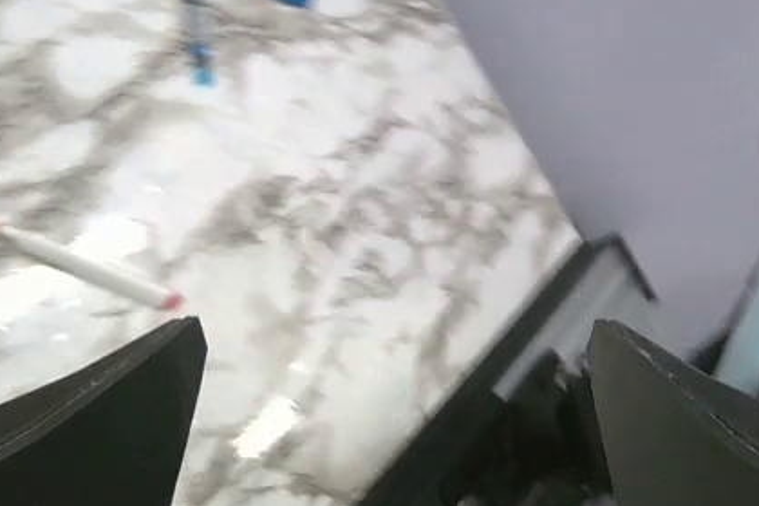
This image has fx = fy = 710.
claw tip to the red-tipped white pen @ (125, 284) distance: 31.3cm.
